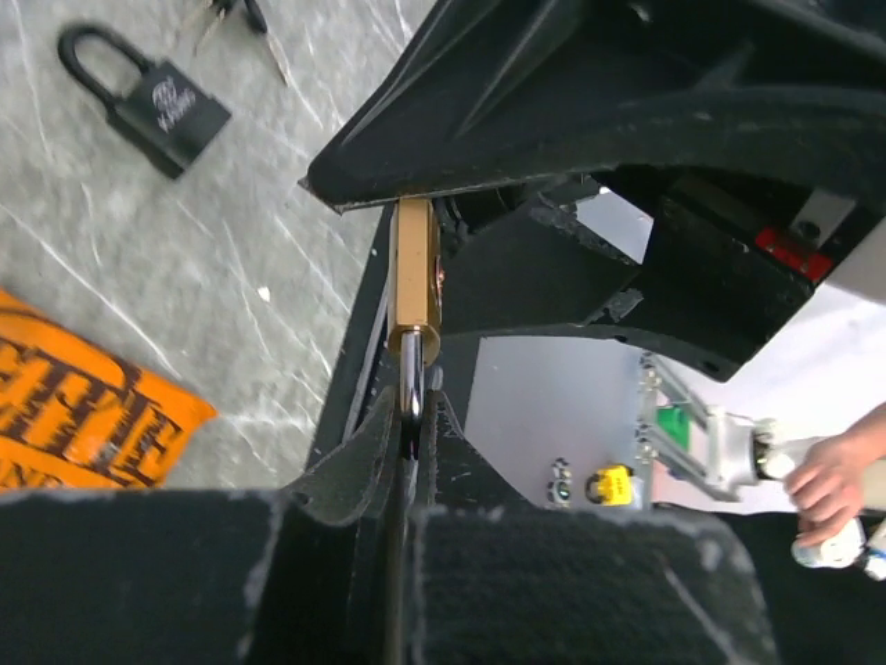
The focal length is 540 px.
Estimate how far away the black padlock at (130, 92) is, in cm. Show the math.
Real size ≈ 4.5 cm
Edges: (106, 120), (158, 62)
Size in pixels = √((158 - 106)² + (120 - 62)²) = 78 px
Distance = focal length · real size / size in pixels = 540 · 4.5 / 78 = 31.2 cm
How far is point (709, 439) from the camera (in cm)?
98.4
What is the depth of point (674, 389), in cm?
91.0
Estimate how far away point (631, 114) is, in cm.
10.1
